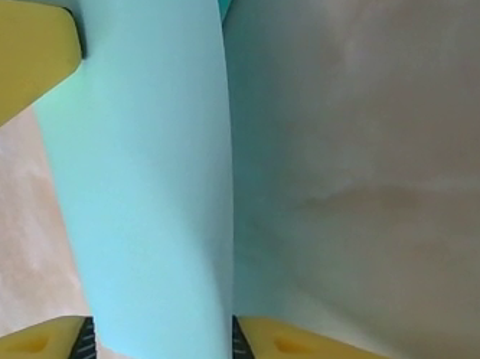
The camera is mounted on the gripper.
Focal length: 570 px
(1) what correction lines the end effector up with the curved sheet at pixel (129, 94)? horizontal and vertical
A. left by 1 centimeter, up by 2 centimeters B. left by 1 centimeter, down by 2 centimeters
Solution: A. left by 1 centimeter, up by 2 centimeters
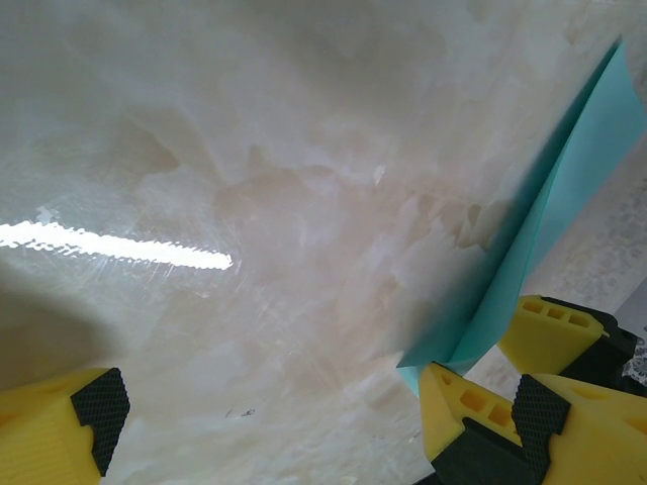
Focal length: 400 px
(2) what correction lines the end effector up with the thin turquoise paper sheet at pixel (565, 192)? horizontal and vertical
A. left by 13 centimeters, up by 1 centimeter B. right by 13 centimeters, up by 1 centimeter
Solution: B. right by 13 centimeters, up by 1 centimeter
